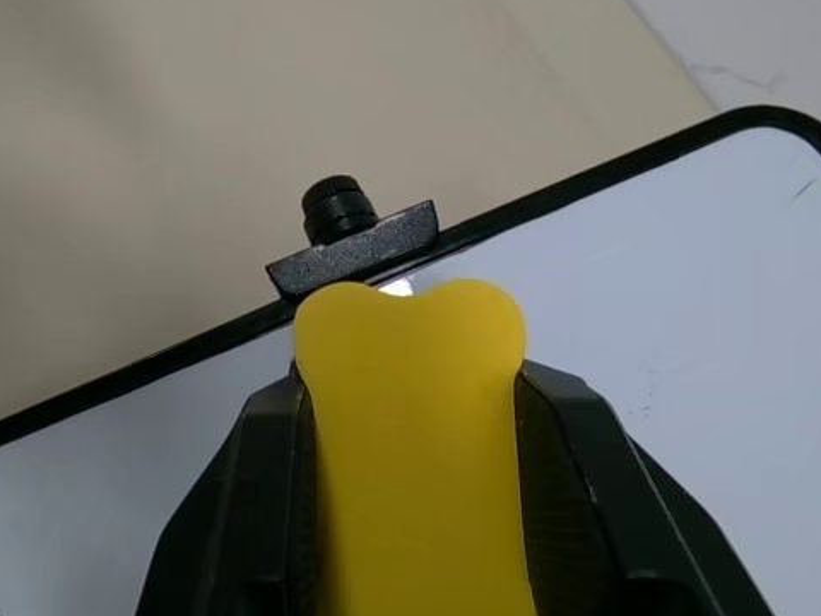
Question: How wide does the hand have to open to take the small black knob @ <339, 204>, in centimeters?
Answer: Maybe 1.2 centimeters.

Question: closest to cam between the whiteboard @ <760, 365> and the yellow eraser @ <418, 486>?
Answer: The yellow eraser, I think.

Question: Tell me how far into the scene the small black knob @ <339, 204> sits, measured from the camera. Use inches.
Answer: Approximately 4.7 inches.

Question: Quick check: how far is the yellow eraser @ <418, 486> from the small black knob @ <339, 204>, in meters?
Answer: I'd say 0.054 meters.

